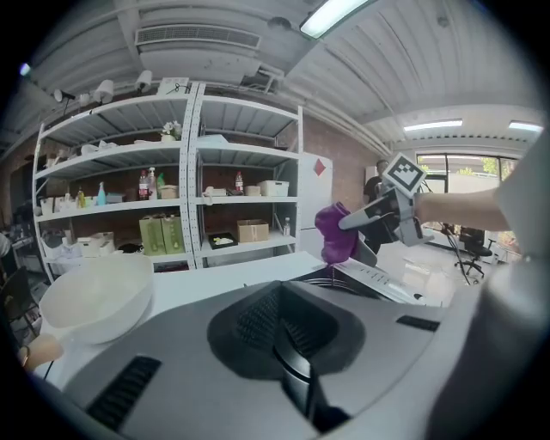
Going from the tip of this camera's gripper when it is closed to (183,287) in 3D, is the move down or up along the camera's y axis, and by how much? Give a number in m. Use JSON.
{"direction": "down", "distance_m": 0.136}

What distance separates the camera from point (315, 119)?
6.682ft

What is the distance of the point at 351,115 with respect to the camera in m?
2.174

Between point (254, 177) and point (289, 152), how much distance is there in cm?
68.1

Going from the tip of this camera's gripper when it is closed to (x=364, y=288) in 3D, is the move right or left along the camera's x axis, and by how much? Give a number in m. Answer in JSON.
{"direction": "right", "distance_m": 0.154}

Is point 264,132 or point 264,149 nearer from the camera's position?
point 264,149

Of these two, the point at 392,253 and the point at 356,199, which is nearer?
the point at 392,253

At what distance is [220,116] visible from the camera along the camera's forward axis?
1.044 meters

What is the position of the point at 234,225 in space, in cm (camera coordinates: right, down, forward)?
(-56.2, 7.3, 165.3)

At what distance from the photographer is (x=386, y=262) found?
6.303ft

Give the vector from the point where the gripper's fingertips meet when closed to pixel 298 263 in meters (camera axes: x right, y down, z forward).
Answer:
(0.073, 0.110, 0.361)

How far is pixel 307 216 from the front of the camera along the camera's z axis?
143.9 cm

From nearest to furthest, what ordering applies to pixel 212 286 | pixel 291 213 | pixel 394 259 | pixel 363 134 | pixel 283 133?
pixel 212 286
pixel 291 213
pixel 283 133
pixel 394 259
pixel 363 134

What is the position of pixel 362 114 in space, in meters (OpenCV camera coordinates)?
(1.845, -2.293, 2.060)

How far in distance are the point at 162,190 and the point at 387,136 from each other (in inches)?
190.41

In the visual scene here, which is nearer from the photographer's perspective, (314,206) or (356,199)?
(314,206)

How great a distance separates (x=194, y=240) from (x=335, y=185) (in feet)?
8.484

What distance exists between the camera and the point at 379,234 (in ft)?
0.763

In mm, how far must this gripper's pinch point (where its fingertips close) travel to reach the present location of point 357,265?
260

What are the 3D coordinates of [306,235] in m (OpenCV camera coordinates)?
(0.337, 0.174, 1.476)

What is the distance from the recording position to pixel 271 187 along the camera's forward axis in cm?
118.8

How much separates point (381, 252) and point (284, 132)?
3.024 m

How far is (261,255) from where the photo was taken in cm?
186.9

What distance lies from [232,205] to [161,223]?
35.46 inches

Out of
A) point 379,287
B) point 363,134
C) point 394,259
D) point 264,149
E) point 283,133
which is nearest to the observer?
point 379,287

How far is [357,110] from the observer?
1.954 m

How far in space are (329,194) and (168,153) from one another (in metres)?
1.734
